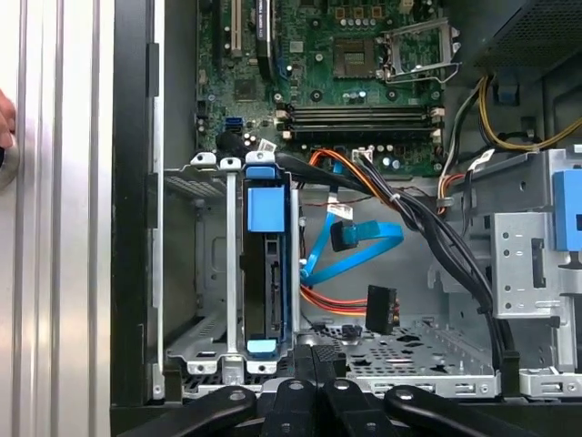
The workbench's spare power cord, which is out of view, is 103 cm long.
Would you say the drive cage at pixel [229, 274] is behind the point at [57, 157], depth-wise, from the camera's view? Nope
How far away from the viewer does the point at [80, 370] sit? 37.0 cm
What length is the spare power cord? The spare power cord is 103 cm long.
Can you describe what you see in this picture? I see the inside of an opened desktop computer case, with a green motherboard at the top, bundles of cables, blue plastic parts in metal brackets, and my black gripper at the bottom edge.
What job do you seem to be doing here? I seem to be working on the inside of a desktop computer, perhaps taking it apart or putting it together.
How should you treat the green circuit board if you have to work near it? Gently, without pressing or scraping it.
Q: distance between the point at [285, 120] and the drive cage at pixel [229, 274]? 18.8 cm
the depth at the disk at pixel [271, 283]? 21.7 cm
